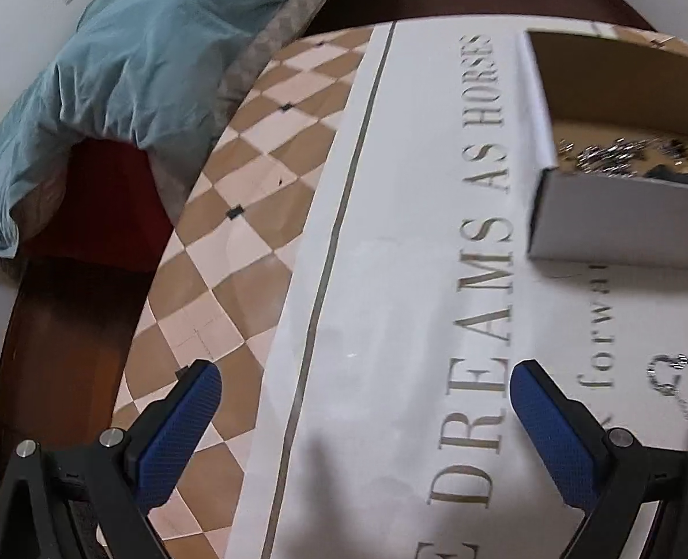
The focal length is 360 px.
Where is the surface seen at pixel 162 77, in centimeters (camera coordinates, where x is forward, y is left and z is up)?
(27.7, 18.5, 19.7)

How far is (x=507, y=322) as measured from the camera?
6.28 inches

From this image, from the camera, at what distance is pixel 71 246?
629 millimetres

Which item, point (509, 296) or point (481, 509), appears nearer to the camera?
point (481, 509)

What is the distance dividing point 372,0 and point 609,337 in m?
1.84

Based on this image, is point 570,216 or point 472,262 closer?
point 570,216

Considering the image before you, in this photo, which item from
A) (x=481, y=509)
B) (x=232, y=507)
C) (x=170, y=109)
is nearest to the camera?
(x=481, y=509)

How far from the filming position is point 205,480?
0.557 feet

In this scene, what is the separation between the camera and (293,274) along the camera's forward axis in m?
0.21

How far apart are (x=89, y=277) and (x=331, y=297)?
1.20m

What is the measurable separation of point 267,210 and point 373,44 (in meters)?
0.22

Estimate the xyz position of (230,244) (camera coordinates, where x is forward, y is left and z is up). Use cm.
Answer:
(23.8, 7.9, 2.4)

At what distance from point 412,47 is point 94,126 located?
0.35 metres

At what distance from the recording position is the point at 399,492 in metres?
0.14

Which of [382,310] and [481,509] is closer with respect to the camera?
[481,509]

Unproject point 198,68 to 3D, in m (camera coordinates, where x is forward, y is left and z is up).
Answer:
(0.302, 0.157, 0.217)

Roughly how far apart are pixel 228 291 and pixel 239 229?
48 mm

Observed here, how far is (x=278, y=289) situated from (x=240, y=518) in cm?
13.6

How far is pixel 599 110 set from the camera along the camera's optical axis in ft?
0.58

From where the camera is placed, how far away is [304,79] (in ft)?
1.02

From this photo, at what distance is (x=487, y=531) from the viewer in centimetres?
12.0

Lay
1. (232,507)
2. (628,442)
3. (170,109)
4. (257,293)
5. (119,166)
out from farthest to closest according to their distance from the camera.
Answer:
(119,166) > (170,109) > (257,293) > (232,507) > (628,442)

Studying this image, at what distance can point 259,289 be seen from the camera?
8.42 inches
